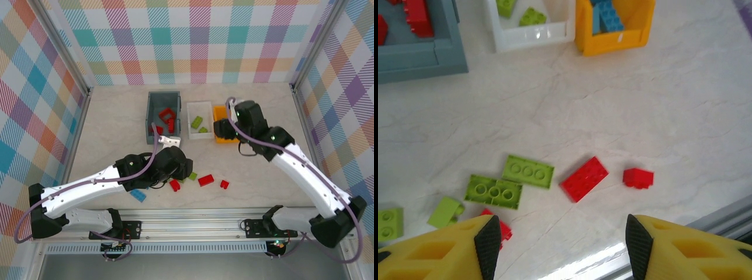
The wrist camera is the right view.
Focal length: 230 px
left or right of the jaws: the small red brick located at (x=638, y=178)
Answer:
Right
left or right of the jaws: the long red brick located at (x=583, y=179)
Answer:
Right
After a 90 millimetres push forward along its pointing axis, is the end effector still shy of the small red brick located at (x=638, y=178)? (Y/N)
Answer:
Y
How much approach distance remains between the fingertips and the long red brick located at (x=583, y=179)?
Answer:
7.3 inches
